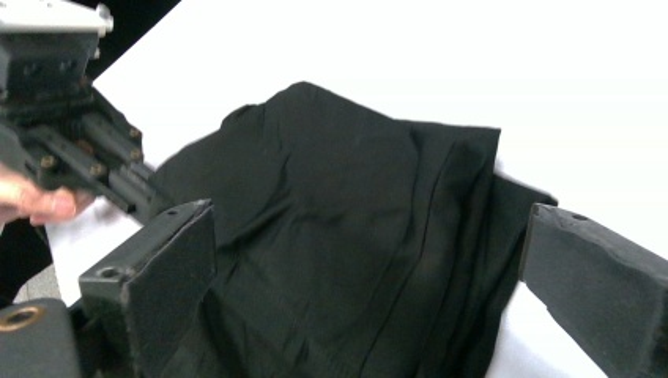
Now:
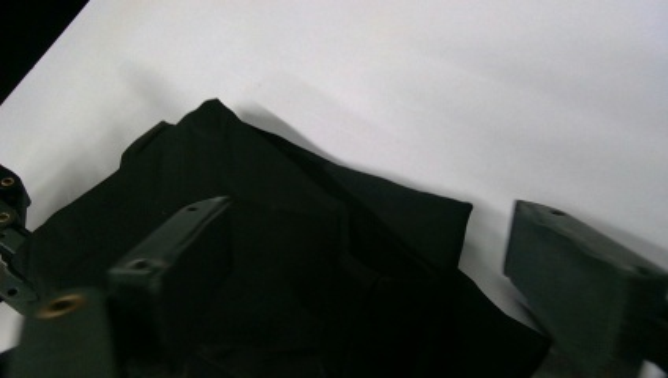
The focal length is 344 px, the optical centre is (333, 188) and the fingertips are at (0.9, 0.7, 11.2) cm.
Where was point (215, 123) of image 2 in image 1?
[304, 97]
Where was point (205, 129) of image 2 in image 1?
[295, 101]
